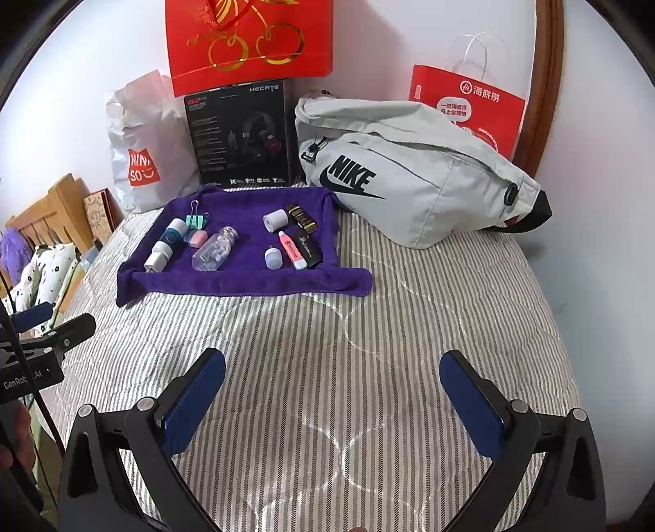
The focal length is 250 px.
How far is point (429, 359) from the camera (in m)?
0.27
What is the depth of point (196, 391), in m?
0.08
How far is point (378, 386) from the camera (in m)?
0.25
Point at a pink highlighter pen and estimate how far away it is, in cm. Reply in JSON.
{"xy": [293, 250], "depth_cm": 35.6}
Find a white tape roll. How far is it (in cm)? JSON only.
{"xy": [275, 220], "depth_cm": 38.6}
